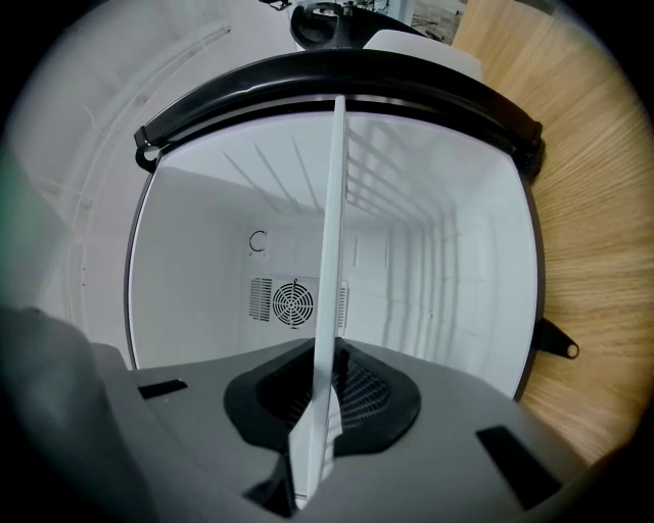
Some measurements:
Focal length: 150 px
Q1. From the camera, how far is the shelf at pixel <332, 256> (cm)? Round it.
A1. 9

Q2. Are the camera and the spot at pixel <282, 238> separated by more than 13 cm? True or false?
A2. true

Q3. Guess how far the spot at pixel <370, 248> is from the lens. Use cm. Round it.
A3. 28

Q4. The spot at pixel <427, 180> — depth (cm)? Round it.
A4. 15

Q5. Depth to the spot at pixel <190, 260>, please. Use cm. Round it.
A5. 18

